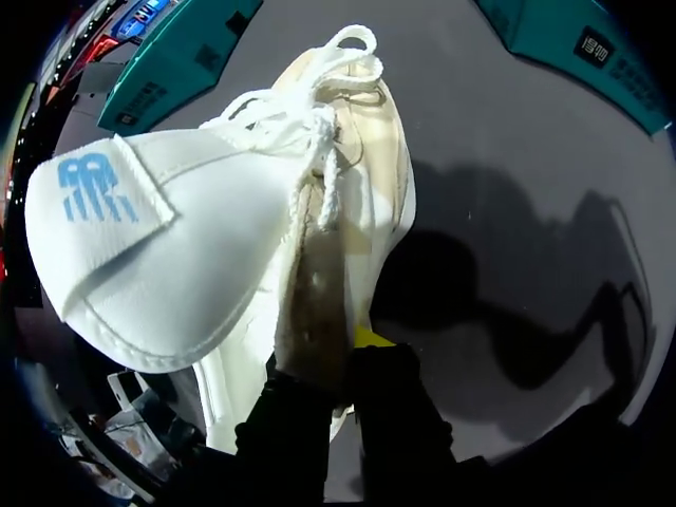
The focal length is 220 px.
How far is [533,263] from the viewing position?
0.414 ft

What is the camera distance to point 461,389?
138mm

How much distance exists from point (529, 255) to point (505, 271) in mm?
26

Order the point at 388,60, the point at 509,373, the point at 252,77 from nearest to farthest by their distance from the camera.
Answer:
the point at 509,373
the point at 388,60
the point at 252,77

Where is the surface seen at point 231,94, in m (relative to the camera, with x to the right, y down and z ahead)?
(-0.149, -0.200, 0.225)

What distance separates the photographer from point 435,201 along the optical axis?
153 mm

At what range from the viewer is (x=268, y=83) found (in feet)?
0.674

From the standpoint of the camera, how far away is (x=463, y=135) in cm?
14.5

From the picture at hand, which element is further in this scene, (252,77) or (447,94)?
(252,77)

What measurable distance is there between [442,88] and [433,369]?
23.8 cm

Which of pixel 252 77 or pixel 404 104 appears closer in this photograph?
pixel 404 104

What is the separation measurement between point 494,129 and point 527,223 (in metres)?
0.081

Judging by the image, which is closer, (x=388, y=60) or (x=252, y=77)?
(x=388, y=60)

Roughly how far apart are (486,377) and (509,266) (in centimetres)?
9.4

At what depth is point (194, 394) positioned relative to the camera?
9.23 inches

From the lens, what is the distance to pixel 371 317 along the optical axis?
0.163 metres

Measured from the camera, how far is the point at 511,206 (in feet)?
0.438

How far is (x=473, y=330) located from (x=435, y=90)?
7.94 inches

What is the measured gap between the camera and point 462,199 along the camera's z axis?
5.76 inches

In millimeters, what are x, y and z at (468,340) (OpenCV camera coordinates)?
(96, 74, 140)

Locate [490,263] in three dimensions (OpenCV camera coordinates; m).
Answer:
(0.108, 0.015, 0.138)

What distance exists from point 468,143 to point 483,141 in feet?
0.046

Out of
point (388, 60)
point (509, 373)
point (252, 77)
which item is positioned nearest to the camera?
point (509, 373)
